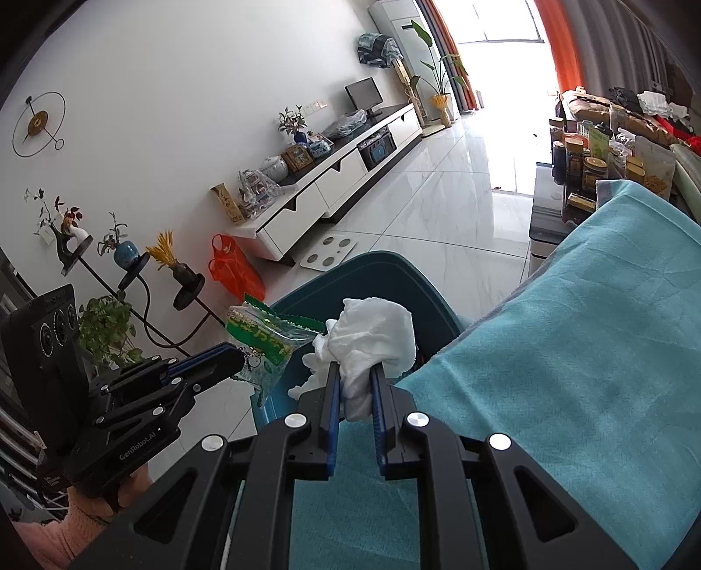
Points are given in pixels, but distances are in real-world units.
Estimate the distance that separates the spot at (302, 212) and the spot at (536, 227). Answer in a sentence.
The real-world distance between the spot at (302, 212) and the spot at (536, 227) is approximately 131 cm.
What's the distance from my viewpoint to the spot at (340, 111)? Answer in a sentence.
In camera coordinates, the spot at (340, 111) has a depth of 195 cm.
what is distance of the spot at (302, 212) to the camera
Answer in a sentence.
Along the camera's viewing axis, the spot at (302, 212) is 156 cm out.
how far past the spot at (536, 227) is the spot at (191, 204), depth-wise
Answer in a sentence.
Along the optical axis, the spot at (191, 204) is offset behind the spot at (536, 227) by 79 cm.
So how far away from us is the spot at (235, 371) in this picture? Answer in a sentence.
The range from the camera to the spot at (235, 371) is 17 cm.
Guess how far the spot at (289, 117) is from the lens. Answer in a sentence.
The scene depth at the spot at (289, 117) is 162 cm.
